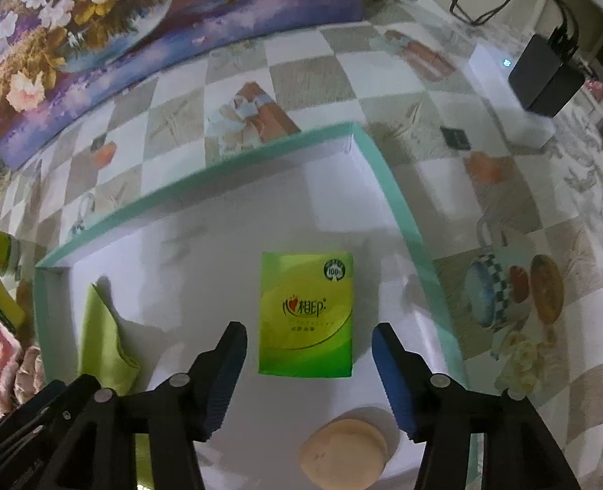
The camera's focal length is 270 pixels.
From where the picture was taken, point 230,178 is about 16.9 cm away.
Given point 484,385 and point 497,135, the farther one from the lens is point 497,135.
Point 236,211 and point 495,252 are 17.8 cm apart.
